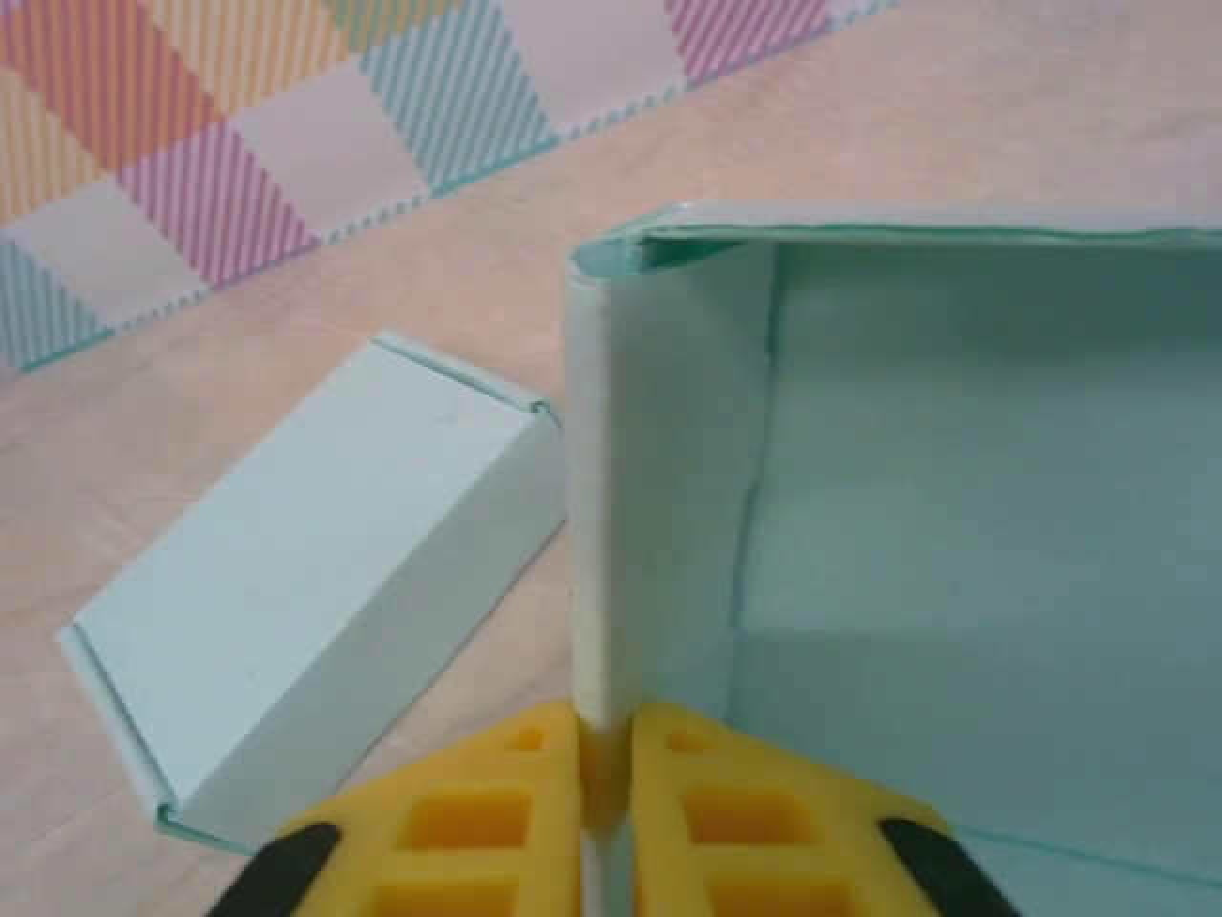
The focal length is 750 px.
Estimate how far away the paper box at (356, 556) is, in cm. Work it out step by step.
Physical size ≈ 15.2 cm
Endpoints: (130, 773), (528, 393)
Apparent size = sqrt((528 - 130)^2 + (773 - 393)^2) = 550 px
Depth = focal length * physical size / apparent size = 750 * 15.2 / 550 = 20.7 cm
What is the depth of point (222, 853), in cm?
22.2
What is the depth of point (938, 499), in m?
0.115
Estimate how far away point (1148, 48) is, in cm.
30.0
